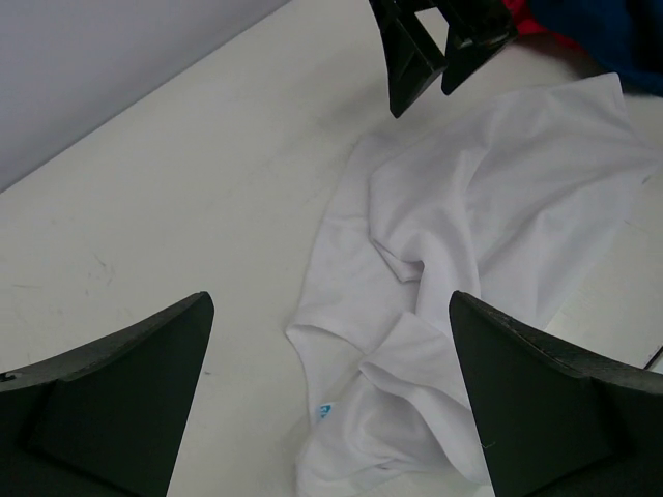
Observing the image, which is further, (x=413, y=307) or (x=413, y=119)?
(x=413, y=119)

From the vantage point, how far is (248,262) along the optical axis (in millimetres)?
460

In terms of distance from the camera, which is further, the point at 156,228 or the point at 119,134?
the point at 119,134

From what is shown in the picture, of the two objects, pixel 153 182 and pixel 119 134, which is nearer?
pixel 153 182

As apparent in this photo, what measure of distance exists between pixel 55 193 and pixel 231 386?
40.1 centimetres

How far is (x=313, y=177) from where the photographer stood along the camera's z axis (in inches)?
19.88

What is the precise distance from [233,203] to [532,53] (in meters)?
0.452

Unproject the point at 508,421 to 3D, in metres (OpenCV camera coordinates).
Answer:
(0.044, 0.042, 0.101)

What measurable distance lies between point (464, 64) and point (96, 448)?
1.422 ft

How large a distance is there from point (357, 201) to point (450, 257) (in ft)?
0.408

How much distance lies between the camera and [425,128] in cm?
51.5

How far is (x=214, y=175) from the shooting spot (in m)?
0.534

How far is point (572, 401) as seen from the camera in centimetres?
7.3

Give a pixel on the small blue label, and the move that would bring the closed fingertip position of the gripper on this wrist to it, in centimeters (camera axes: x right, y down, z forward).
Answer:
[325, 412], offset (-0.6, 12.8, 22.4)

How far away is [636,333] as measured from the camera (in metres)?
0.367

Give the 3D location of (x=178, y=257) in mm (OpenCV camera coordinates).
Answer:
(-183, 3, 478)

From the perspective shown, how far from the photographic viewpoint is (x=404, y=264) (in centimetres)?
42.9

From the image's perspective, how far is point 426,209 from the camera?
45.5cm
